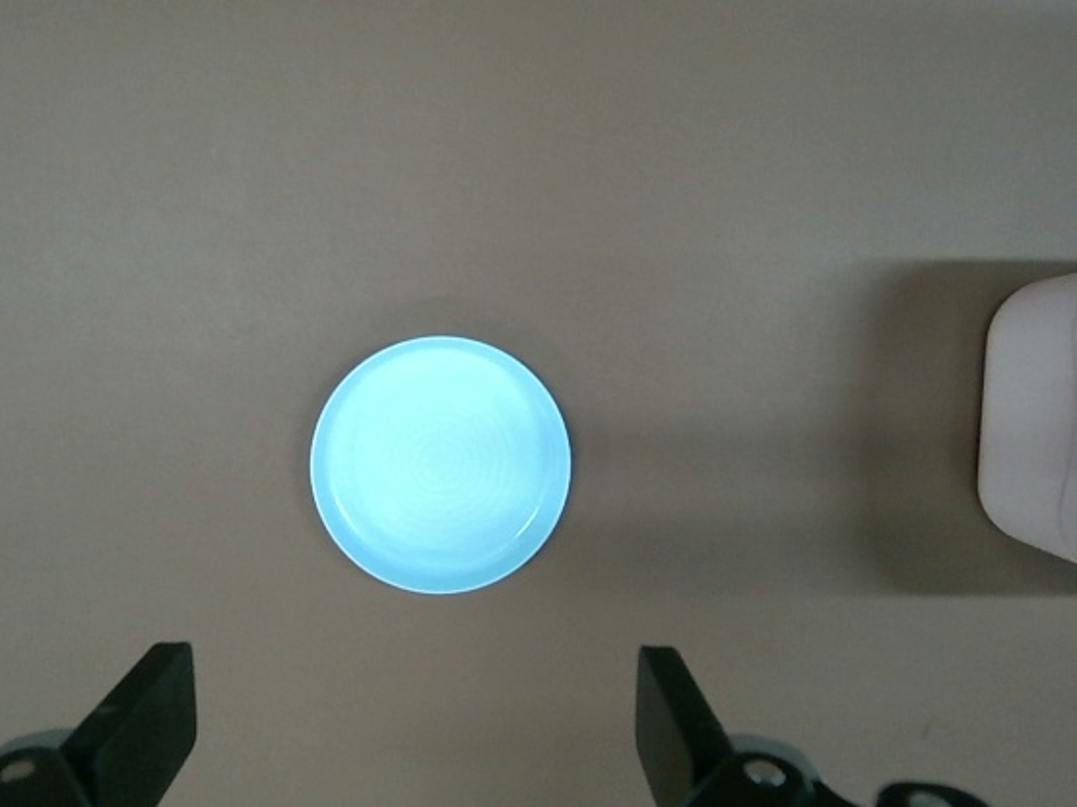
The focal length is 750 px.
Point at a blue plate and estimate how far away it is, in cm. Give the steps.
Pixel: (441, 464)
Opposite edges: (348, 558), (532, 374)
Apparent size = sqrt((532 - 348)^2 + (558 - 374)^2) = 260 px
Actual size ≈ 18.7 cm
Depth = focal length * actual size / apparent size = 750 * 18.7 / 260 = 53.9 cm
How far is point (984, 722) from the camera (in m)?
0.590
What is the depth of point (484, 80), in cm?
53.5
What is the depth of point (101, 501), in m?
0.545
